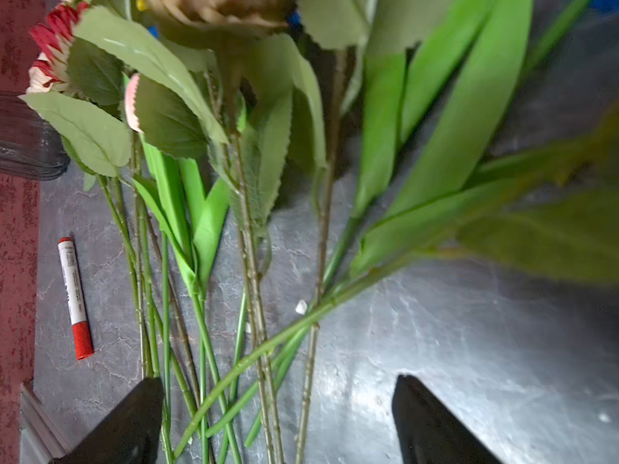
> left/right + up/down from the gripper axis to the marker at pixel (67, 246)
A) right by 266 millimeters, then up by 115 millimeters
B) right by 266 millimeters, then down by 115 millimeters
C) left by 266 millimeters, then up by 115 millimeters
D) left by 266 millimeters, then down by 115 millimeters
D) left by 266 millimeters, then down by 115 millimeters
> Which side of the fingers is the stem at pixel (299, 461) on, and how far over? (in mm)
Right by 14 millimeters
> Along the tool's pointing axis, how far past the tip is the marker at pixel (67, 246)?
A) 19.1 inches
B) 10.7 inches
B) 10.7 inches
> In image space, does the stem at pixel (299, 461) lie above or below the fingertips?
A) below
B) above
A) below
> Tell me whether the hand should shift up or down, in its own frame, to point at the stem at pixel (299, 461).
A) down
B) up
A) down
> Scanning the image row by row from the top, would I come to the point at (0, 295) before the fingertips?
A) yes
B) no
A) yes
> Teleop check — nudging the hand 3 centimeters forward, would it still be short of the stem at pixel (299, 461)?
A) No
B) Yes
B) Yes
